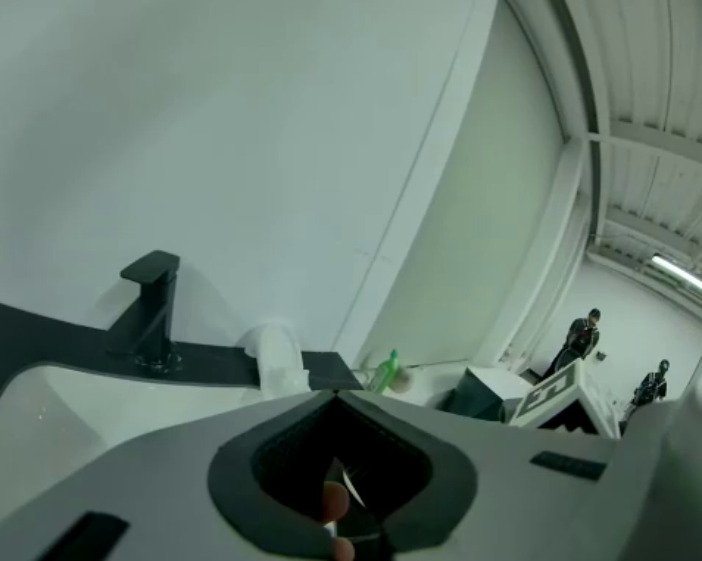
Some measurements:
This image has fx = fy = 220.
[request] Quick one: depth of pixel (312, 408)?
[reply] It's about 0.085 metres away.
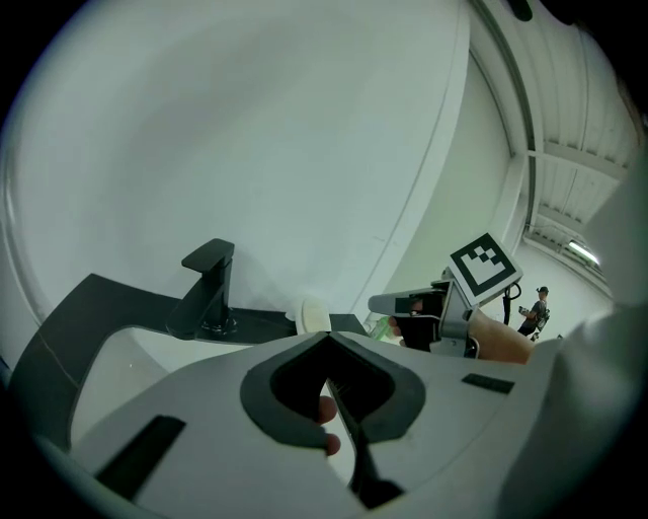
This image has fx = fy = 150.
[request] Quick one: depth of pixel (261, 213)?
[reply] It's about 0.263 metres away.
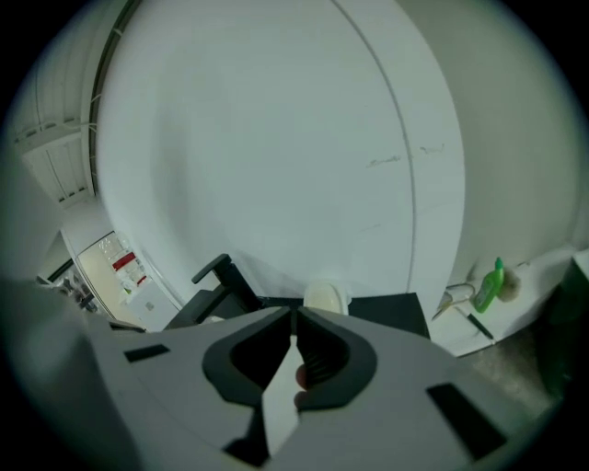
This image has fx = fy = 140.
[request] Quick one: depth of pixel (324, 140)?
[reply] It's about 0.165 metres away.
